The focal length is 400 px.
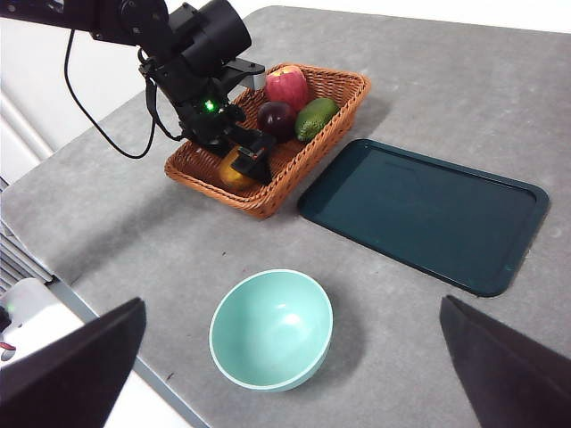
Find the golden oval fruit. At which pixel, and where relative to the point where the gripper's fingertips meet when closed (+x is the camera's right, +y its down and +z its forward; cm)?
(228,171), offset (-8.7, -8.5, 41.8)

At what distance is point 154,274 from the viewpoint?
1.716 feet

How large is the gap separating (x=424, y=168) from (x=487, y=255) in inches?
5.93

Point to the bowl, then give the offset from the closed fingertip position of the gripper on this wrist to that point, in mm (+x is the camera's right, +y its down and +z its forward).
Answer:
[269,330], offset (-25, 94, 300)

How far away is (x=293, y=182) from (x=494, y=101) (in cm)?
32.4

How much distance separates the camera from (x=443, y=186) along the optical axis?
506mm

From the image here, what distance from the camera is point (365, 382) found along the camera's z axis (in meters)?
0.380

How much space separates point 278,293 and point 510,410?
0.346 metres

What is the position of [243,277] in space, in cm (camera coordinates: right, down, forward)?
(-6.0, 7.9, 48.9)

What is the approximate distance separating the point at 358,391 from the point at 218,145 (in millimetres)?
347

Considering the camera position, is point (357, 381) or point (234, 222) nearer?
point (357, 381)

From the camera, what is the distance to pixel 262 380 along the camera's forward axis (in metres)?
0.378

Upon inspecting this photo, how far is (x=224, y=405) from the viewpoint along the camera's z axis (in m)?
0.396

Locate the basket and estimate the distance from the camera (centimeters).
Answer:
[268, 201], 49.6 centimeters

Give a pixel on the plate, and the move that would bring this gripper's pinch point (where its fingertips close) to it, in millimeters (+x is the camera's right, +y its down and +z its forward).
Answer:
(424,215), offset (157, -27, 360)

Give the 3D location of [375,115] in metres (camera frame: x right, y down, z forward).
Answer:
(0.130, -0.153, 0.633)

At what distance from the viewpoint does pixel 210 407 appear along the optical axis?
398 millimetres

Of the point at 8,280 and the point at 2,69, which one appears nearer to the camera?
the point at 2,69

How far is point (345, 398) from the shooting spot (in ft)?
1.229

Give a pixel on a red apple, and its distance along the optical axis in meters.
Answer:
(285,86), 0.613 meters

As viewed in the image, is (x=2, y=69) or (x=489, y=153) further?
(x=2, y=69)

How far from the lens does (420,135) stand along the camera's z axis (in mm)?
579

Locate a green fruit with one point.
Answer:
(313, 116)
